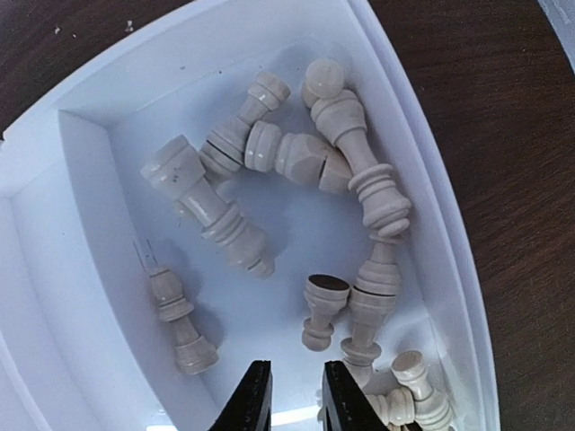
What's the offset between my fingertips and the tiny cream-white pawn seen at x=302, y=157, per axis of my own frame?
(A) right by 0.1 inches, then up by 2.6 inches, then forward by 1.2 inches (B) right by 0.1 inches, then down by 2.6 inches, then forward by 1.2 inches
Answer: A
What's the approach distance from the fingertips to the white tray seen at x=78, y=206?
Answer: 0.6 inches
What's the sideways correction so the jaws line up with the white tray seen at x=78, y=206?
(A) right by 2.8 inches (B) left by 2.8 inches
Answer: B
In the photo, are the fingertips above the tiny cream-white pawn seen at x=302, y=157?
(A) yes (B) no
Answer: B
